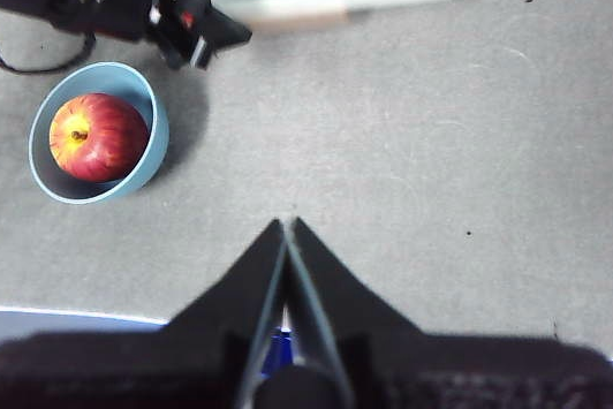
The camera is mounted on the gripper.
### What is the distance between the camera and the apple at pixel column 99, row 135?
roughly 40.5 cm

### Give me the width of the blue bowl at pixel column 107, row 77, please.
roughly 12.0 cm

### Work out how far the blue bowl at pixel column 107, row 77 is from the camera's viewpoint.
roughly 45.0 cm

